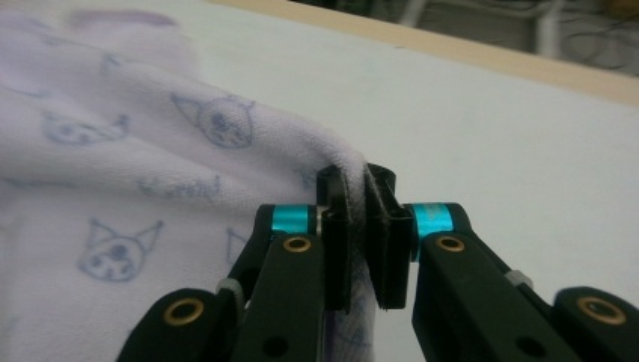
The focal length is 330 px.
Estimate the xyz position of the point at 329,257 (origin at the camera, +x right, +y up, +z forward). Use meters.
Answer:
(0.003, -0.019, 0.081)

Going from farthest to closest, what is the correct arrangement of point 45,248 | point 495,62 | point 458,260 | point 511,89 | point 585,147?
point 495,62 > point 511,89 > point 585,147 > point 45,248 > point 458,260

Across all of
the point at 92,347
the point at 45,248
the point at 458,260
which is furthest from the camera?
the point at 45,248

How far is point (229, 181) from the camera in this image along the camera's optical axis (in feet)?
0.499

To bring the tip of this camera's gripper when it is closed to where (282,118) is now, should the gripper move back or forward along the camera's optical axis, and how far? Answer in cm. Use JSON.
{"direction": "forward", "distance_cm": 2.9}

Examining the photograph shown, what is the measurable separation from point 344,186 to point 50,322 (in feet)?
0.484

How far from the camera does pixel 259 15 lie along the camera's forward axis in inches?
12.42

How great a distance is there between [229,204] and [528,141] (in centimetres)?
19.0

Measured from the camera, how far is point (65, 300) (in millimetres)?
142

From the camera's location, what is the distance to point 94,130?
0.163 metres

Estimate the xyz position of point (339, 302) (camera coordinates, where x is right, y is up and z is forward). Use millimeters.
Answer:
(5, -30, 82)

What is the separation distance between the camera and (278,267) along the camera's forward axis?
0.064 metres

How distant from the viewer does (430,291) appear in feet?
0.224

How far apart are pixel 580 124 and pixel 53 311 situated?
320 millimetres

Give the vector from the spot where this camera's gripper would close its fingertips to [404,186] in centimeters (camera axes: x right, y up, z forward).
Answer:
(4.1, 0.3, 7.7)

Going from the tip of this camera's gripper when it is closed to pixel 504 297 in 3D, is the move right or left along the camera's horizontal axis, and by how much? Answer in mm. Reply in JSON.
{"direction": "right", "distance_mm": 23}

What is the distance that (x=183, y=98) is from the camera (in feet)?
0.520

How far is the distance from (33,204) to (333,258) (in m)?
0.181

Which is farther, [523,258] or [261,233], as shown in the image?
[523,258]

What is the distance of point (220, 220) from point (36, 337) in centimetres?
9.0

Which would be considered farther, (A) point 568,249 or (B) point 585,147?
(B) point 585,147

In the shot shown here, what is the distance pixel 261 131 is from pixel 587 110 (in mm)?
233

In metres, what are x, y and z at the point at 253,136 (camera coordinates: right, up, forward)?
(-0.029, 0.019, 0.145)

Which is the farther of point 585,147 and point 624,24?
point 624,24

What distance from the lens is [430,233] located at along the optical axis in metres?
0.080

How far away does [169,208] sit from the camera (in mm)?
164

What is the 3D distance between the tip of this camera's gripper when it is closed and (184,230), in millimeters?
93
